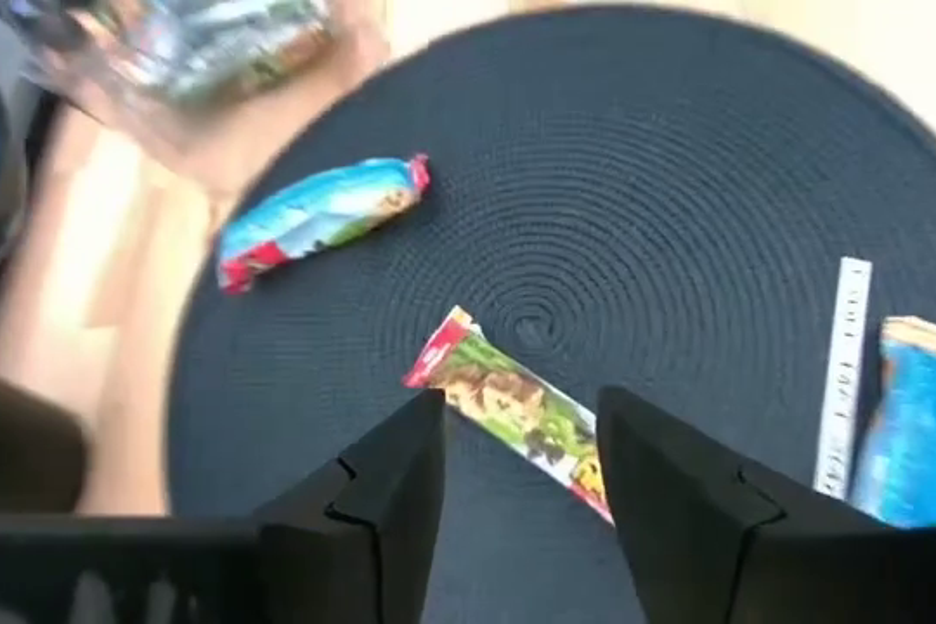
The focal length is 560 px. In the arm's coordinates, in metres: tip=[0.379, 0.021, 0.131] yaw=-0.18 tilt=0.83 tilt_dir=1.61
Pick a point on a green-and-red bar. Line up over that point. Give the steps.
Green-and-red bar: pixel (512, 408)
Going straight down, the gripper lands at: (577, 505)
Error right in the picture ~ -0.022 m
Error up in the picture ~ 0.036 m
Picture right, in the arm's axes = (cos(yaw), sin(yaw)) = (cos(-0.18), sin(-0.18)) = (0.984, -0.179)
Picture up, in the arm's axes = (-sin(yaw), cos(yaw)) = (0.179, 0.984)
Move = error right * picture right + error up * picture up = -0.022 * (0.984, -0.179) + 0.036 * (0.179, 0.984) = (-0.015, 0.039) m
Target = tip + move = (0.379, 0.021) + (-0.015, 0.039) = (0.364, 0.060) m
Distance to move = sqrt((-0.015)**2 + 0.039**2) = 0.042 m
Lined up to begin with (within 0.02 m)? 0.042 >= 0.02, so no
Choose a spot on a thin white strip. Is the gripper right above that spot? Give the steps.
Thin white strip: pixel (846, 375)
Going straight down, the gripper lands at: (577, 505)
Error right in the picture ~ 0.107 m
Error up in the picture ~ 0.044 m
Picture right, in the arm's axes = (cos(yaw), sin(yaw)) = (cos(-0.18), sin(-0.18)) = (0.984, -0.179)
Picture up, in the arm's axes = (-sin(yaw), cos(yaw)) = (0.179, 0.984)
Move = error right * picture right + error up * picture up = 0.107 * (0.984, -0.179) + 0.044 * (0.179, 0.984) = (0.113, 0.024) m
Target = tip + move = (0.379, 0.021) + (0.113, 0.024) = (0.492, 0.045) m
Distance to move = sqrt(0.113**2 + 0.024**2) = 0.116 m
Lined up (within 0.02 m)? 0.116 >= 0.02, so no
